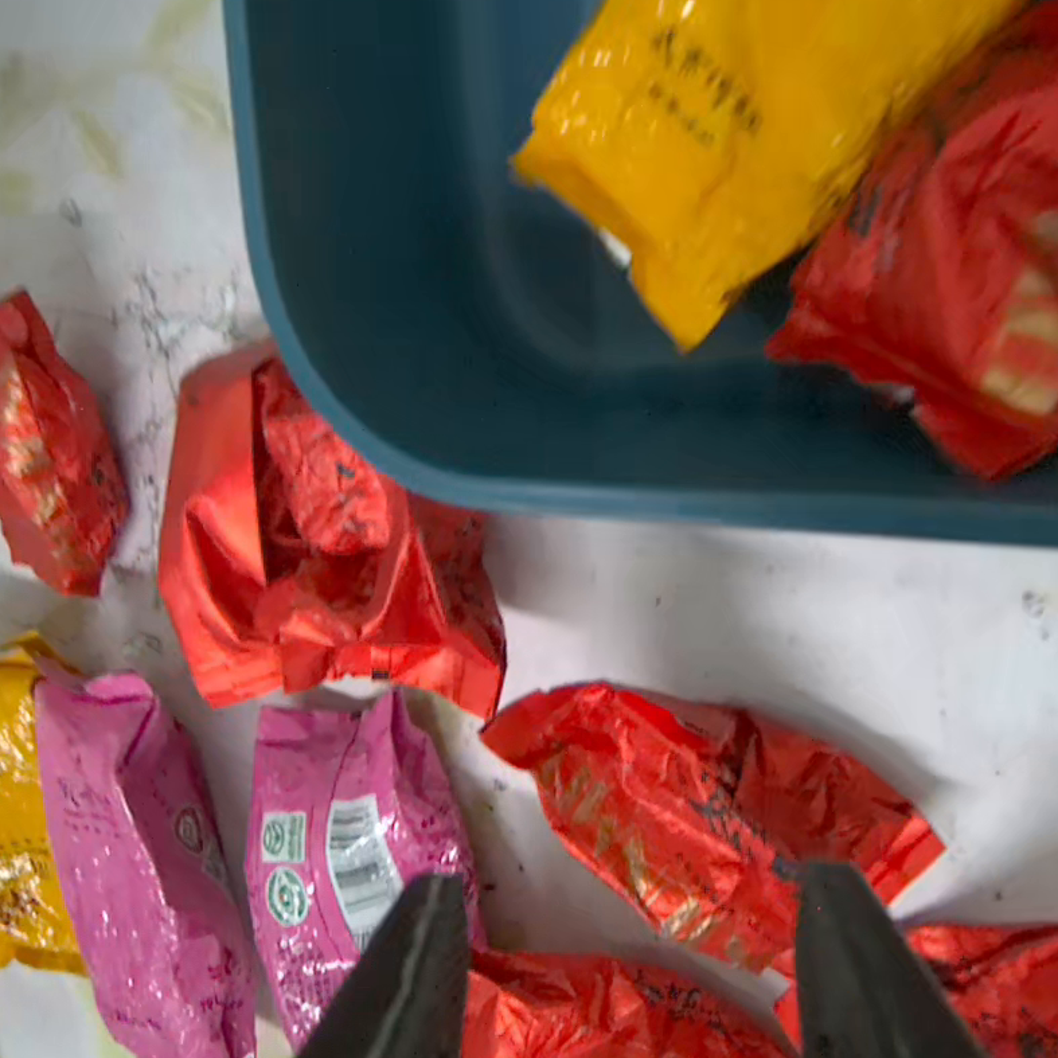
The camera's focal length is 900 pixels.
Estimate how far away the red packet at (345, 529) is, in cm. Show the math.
Real span ≈ 7.9 cm
Opposite edges: (164, 522), (483, 536)
Span in pixels = √((483 - 164)² + (536 - 522)²) = 319 px
Distance from the camera = focal length × real span / span in pixels = 900 × 7.9 / 319 = 22.3 cm
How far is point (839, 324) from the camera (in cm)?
16.2
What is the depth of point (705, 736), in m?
0.193
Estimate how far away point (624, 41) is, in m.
0.170
